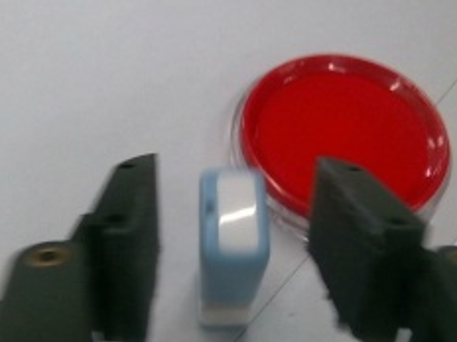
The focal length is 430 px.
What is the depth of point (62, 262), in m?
0.073
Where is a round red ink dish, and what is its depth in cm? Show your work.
Location: (345, 130)
Edge pixels: (241, 152), (442, 121)
Size in the image = sqrt((442 - 241)^2 + (152 - 121)^2) = 203 px
Physical size ≈ 7.7 cm
Distance = focal length * physical size / size in the image = 430 * 7.7 / 203 = 16.3 cm
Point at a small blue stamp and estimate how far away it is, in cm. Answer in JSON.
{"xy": [233, 240], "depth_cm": 9.4}
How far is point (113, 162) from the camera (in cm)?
16.5
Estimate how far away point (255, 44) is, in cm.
19.3
